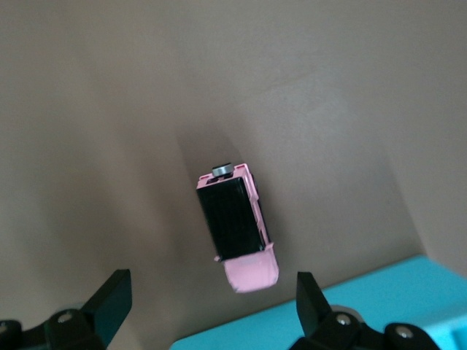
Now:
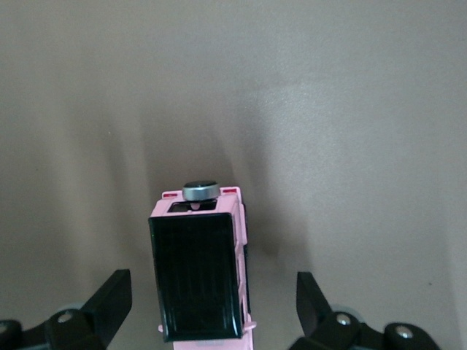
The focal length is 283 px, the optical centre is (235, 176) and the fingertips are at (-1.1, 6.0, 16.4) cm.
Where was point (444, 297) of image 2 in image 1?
[399, 209]
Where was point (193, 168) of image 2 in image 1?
[214, 158]
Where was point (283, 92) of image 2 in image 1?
[262, 97]
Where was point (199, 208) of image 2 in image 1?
[223, 178]
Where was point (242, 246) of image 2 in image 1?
[255, 199]
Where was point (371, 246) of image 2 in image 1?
[342, 184]
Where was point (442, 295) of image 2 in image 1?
[398, 207]
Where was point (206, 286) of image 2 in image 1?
[237, 220]
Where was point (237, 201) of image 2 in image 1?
[246, 171]
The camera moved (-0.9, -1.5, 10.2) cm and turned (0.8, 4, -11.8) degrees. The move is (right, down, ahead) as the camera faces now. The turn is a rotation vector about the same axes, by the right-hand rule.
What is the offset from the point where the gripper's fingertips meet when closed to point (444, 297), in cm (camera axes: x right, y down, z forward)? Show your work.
Match in image 1: (399, 209)
Lens distortion: small
Without the rotation = (399, 209) rotated by (-0.8, -4, 11.8) degrees = (364, 242)
Disparity in x = 364 - 444 = -80 px
Pixels from centre = 364 - 235 = 129 px
Depth = (focal length * move right - pixels from centre * move ahead) / disparity = (283 * (-0.9) - 129 * 10.2) / (-80) = (-254.7 - 1315.8) / (-80) = -1570.5 / (-80) = 19.6 cm
Right of the camera ≈ 14.7 cm
Down from the camera ≈ 8.5 cm
Offset = (right, down, depth) - fingertips = (14.7, 8.5, 19.6) - (-1.1, 6.0, 16.4) = (15.8, 2.5, 3.2) cm
If I closed now, would that point be between the fingertips? no
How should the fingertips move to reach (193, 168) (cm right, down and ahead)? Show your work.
Match in image 1: (214, 158)
Lens distortion: small
Without the rotation = (214, 158) rotated by (-0.8, -4, 11.8) degrees = (198, 156)
Disparity in y = 156 - 168 = -12 px
Pixels from centre = 156 - 176 = -20 px
Depth = (focal length * move down - pixels from centre * move ahead) / disparity = (283 * (-1.5) - (-20) * 10.2) / (-12) = (-424.5 - (-204)) / (-12) = -220.5 / (-12) = 18.4 cm
Right of the camera = (x - centre x) * depth / focal length = (193 - 235) * 18.4 / 283 = -2.7 cm
Down from the camera = (y - centre y) * depth / focal length = (168 - 176) * 18.4 / 283 = -0.5 cm
Offset = (right, down, depth) - fingertips = (-2.7, -0.5, 18.4) - (-1.1, 6.0, 16.4) = (-1.6, -6.5, 2.0) cm
If I closed now, would that point be between the fingertips? no
